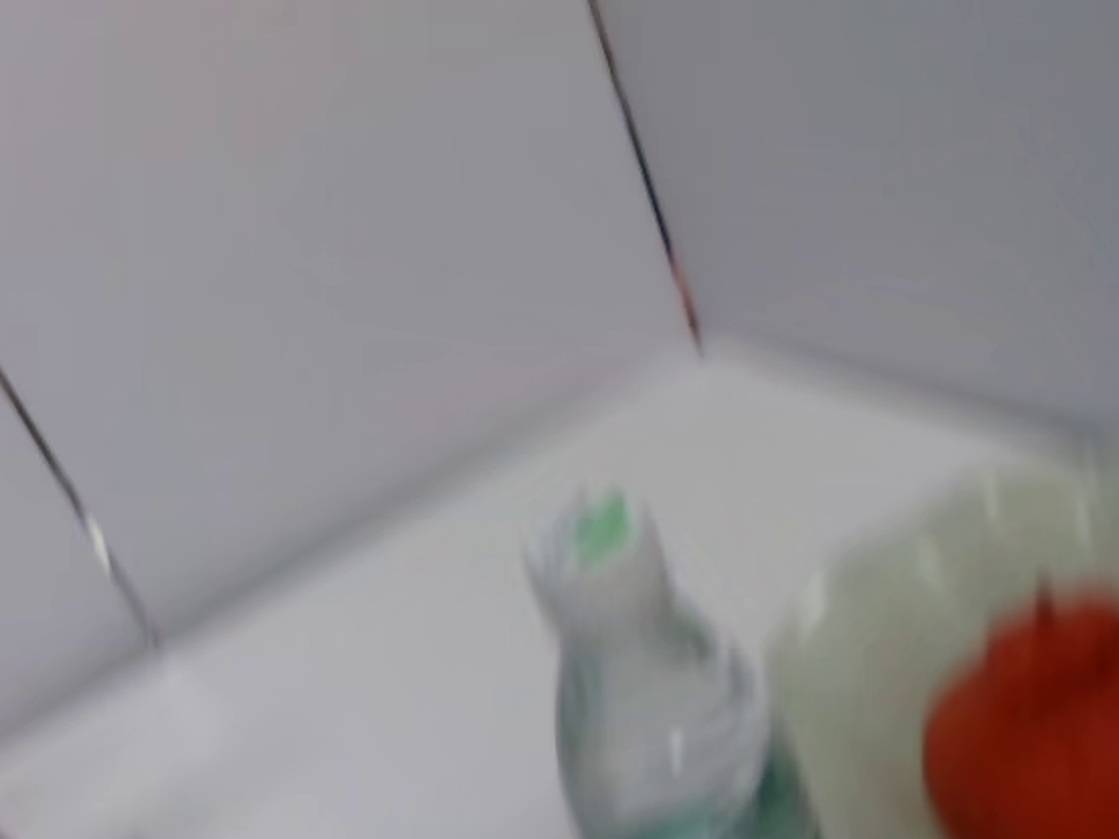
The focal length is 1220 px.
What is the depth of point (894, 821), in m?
0.40
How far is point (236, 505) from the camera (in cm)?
77.4
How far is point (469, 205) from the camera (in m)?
0.77
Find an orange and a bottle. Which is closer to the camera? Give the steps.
Orange: pixel (1040, 740), depth ≈ 36.7 cm
Bottle: pixel (680, 787), depth ≈ 29.7 cm
Depths: 29.7 < 36.7
Closer to the camera: bottle
